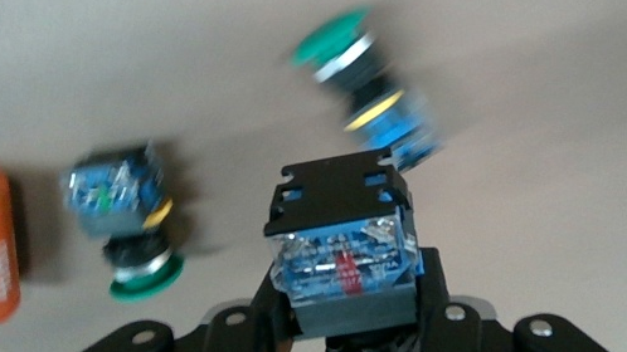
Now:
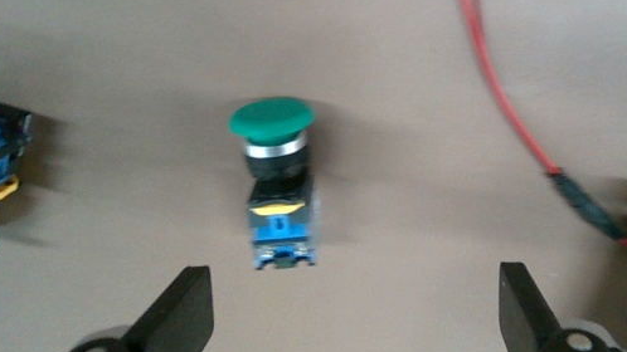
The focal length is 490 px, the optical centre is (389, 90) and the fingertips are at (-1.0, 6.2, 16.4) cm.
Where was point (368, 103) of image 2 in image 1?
out of view
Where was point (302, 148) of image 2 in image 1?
[374, 43]
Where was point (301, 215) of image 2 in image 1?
[406, 105]
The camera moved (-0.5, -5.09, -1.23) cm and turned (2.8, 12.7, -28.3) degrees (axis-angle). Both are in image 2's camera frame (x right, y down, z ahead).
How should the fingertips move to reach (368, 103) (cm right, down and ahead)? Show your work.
In image 1: out of view, so can't triangulate
Estimated depth ≈ 25.0 cm
Right of the camera = (x - centre x) × depth / focal length = (368 - 389) × 25.0 / 490 = -1.1 cm
Down from the camera = (y - centre y) × depth / focal length = (103 - 90) × 25.0 / 490 = 0.7 cm
From the fingertips = (right, down, depth) - fingertips = (-1.1, 0.7, 25.0) - (-1.0, 6.2, 16.4) = (-0.1, -5.5, 8.6) cm
Between the fingers? no
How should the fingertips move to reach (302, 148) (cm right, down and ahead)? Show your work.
In image 1: (374, 43)
Lens distortion: small
Without the rotation = (374, 43) rotated by (-2.8, -12.7, 28.3) degrees = (287, 37)
Disparity in y = 37 - 148 = -111 px
Pixels from centre = 37 - 90 = -53 px
Depth = (focal length × move down - pixels from centre × move ahead) / disparity = (490 × (-5.09) - (-53) × (-1.23)) / (-111) = (-2494.1 - 65.19) / (-111) = -2559.29 / (-111) = 23.1 cm
Right of the camera = (x - centre x) × depth / focal length = (302 - 389) × 23.1 / 490 = -4.1 cm
Down from the camera = (y - centre y) × depth / focal length = (148 - 90) × 23.1 / 490 = 2.7 cm
From the fingertips = (right, down, depth) - fingertips = (-4.1, 2.7, 23.1) - (-1.0, 6.2, 16.4) = (-3.1, -3.5, 6.7) cm
Between the fingers? no
